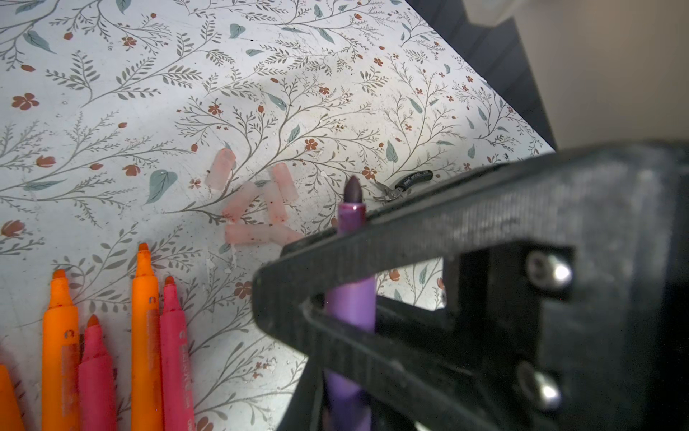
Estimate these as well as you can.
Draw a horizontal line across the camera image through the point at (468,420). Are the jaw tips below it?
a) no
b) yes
a) no

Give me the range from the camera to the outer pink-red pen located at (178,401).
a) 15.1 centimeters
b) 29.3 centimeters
a) 15.1 centimeters

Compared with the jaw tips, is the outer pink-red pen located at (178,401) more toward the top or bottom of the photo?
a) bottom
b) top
a) bottom

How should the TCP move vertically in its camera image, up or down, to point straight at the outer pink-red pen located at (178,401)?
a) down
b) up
a) down

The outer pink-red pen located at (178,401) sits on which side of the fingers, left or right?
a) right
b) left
b) left

